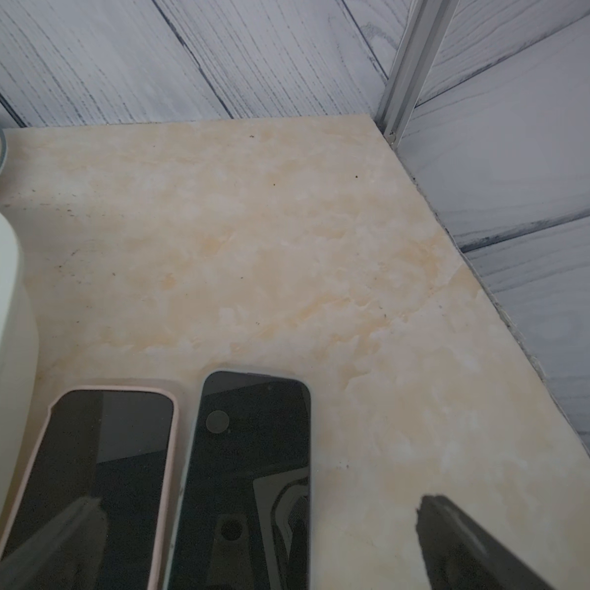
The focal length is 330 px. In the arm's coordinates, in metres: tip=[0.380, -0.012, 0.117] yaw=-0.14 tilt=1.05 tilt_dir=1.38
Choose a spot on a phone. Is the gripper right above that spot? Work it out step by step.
Phone: pixel (241, 542)
Spot straight below the gripper: (250, 518)
Error right in the picture ≈ -0.004 m
Error up in the picture ≈ -0.010 m
Picture right, in the arm's axes = (cos(yaw), sin(yaw)) = (cos(-0.14), sin(-0.14)) = (0.990, -0.140)
Picture up, in the arm's axes = (-sin(yaw), cos(yaw)) = (0.140, 0.990)
Move = error right · picture right + error up · picture up = -0.004 · (0.990, -0.140) + (-0.010) · (0.140, 0.990) = (-0.005, -0.009) m
Goal = tip + move = (0.380, -0.012) + (-0.005, -0.009) = (0.375, -0.021) m
Distance to move = √((-0.005)² + (-0.009)²) = 0.010 m
Lined up (within 0.02 m)? 0.010 < 0.02, so yes
